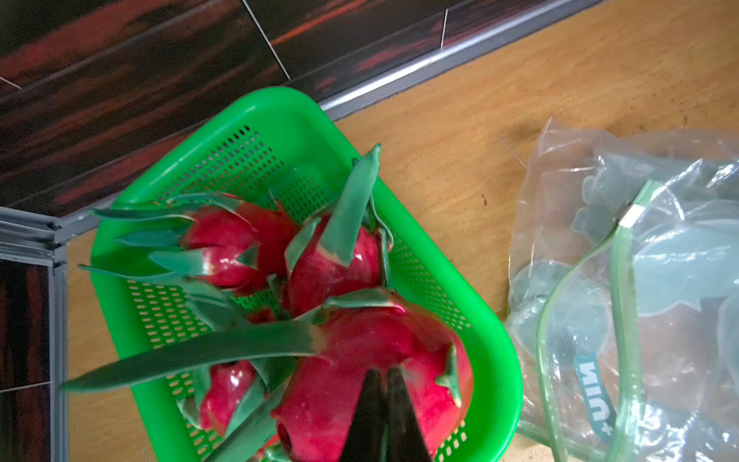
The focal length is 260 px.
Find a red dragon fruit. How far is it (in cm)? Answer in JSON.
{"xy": [237, 236], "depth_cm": 23.4}
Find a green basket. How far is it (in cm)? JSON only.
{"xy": [270, 143], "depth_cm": 29.0}
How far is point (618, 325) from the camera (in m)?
0.178
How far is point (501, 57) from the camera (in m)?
0.356
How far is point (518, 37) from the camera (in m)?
0.362
